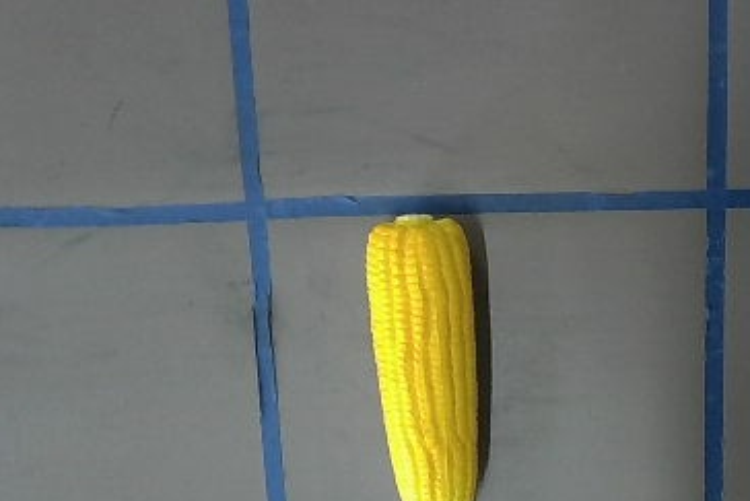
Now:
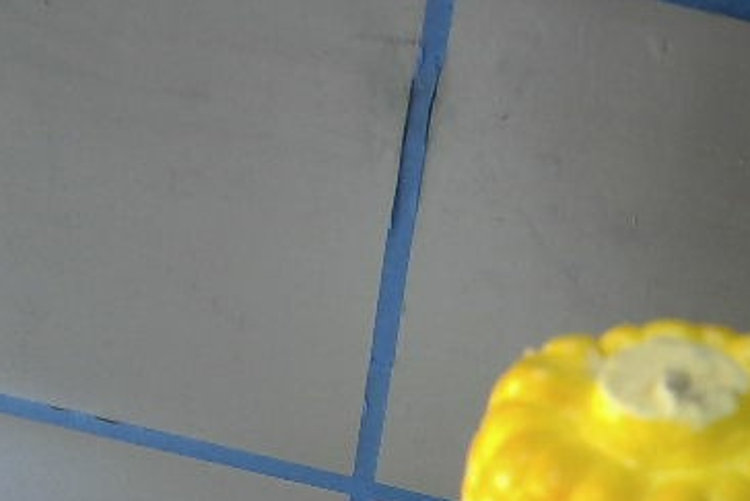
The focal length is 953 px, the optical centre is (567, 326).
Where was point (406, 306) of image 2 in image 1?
[286, 471]
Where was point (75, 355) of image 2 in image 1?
out of view
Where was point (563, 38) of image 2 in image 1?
[346, 254]
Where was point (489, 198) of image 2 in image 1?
[325, 376]
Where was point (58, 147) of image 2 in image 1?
[17, 416]
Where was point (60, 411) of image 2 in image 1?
out of view
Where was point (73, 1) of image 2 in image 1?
[14, 312]
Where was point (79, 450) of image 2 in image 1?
out of view
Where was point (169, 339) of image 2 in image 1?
out of view
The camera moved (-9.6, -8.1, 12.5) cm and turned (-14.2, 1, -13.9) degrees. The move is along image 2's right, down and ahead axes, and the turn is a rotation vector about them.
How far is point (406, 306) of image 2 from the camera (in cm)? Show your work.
In image 1: (286, 471)
Lens distortion: small
Without the rotation = (286, 471) rotated by (14.2, -1, 13.9) degrees = (269, 161)
Parallax in y = 161 - 306 = -145 px
Pixels from centre = 161 - 326 = -165 px
Depth = (focal length · move down - pixels from centre · move ahead) / parallax = (953 · (-8.1) - (-165) · 12.5) / (-145) = (-7719.3 - (-2062.5)) / (-145) = -5656.8 / (-145) = 39.0 cm
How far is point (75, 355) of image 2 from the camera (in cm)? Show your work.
In image 1: out of view, so can't triangulate
Depth by eye ≈ 41.7 cm
